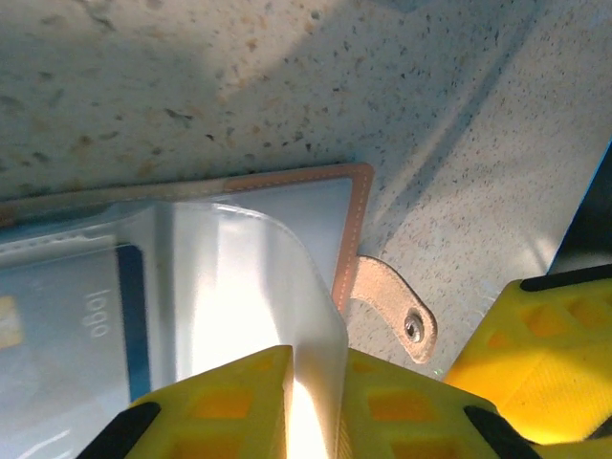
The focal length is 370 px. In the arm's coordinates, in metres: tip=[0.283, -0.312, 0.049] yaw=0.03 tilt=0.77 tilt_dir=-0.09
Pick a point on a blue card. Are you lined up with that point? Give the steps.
Blue card: pixel (67, 324)
Going straight down, the gripper lands at: (311, 365)
Gap right in the image: about -0.041 m
Gap up in the image: about 0.024 m
Image right, in the arm's axes = (cos(yaw), sin(yaw)) = (cos(0.03), sin(0.03)) = (1.000, 0.030)
Image up, in the arm's axes = (-sin(yaw), cos(yaw)) = (-0.030, 1.000)
Move = gap right * image right + gap up * image up = -0.041 * (1.000, 0.030) + 0.024 * (-0.030, 1.000) = (-0.042, 0.023) m
New position = tip + move = (0.283, -0.312) + (-0.042, 0.023) = (0.241, -0.289) m
Length of the move = sqrt((-0.042)^2 + 0.023^2) = 0.048 m
Lined up (within 0.02 m)? 0.048 >= 0.02, so no
